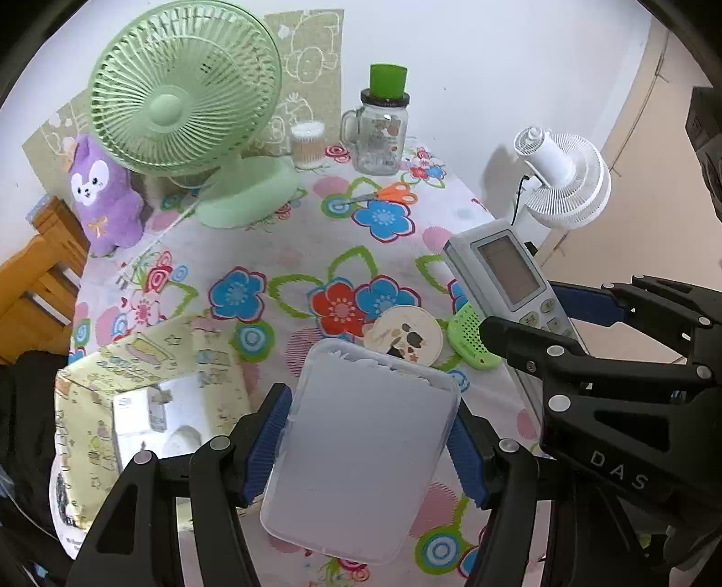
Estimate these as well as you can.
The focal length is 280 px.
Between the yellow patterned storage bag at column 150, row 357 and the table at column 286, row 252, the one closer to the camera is the yellow patterned storage bag.
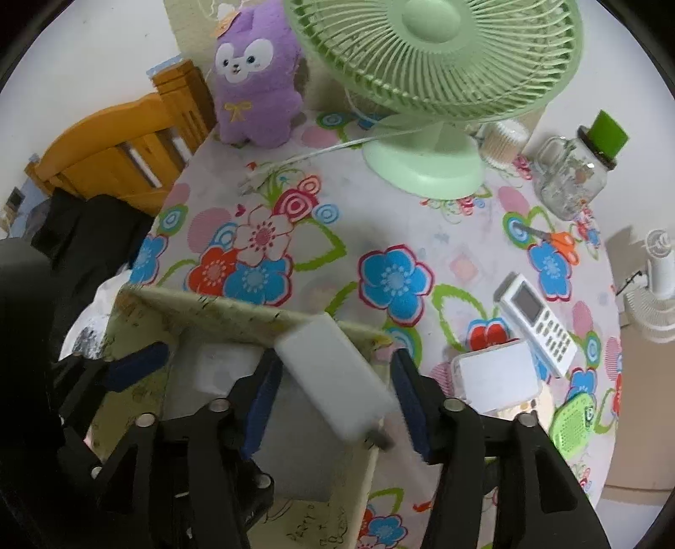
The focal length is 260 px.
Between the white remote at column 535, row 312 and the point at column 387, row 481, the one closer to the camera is the point at column 387, row 481.
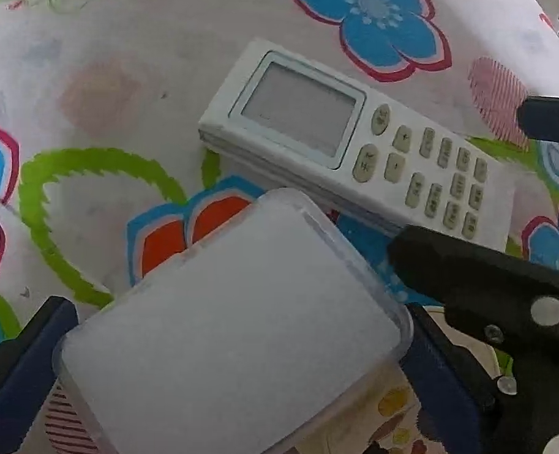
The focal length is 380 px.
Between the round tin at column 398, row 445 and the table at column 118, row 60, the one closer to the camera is the round tin.
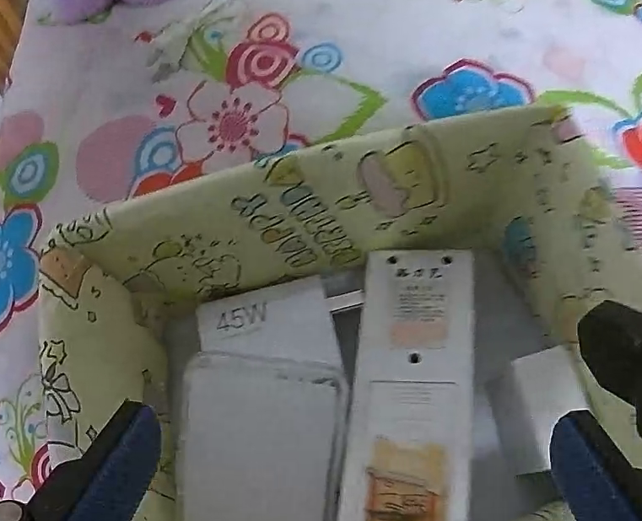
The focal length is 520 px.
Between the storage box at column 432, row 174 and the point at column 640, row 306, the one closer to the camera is the point at column 640, row 306.
